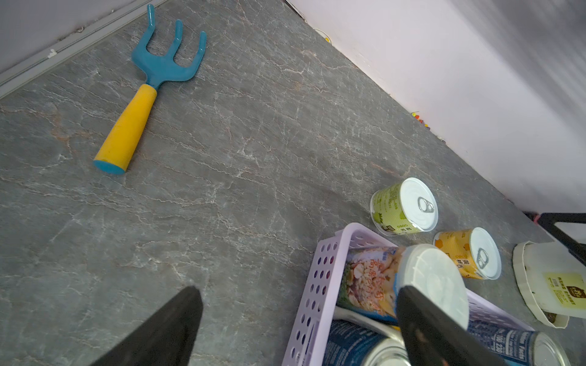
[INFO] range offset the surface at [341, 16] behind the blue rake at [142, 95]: 7.4 inches.
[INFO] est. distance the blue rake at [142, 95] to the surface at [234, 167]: 4.9 inches.
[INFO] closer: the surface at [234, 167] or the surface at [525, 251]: The surface at [234, 167].
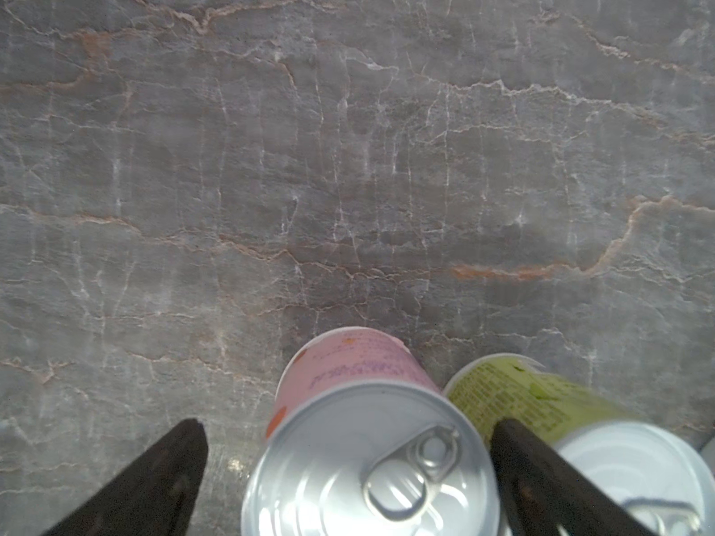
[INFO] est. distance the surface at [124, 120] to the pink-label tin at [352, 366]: 5.5 inches.
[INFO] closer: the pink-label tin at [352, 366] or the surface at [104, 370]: The pink-label tin at [352, 366].
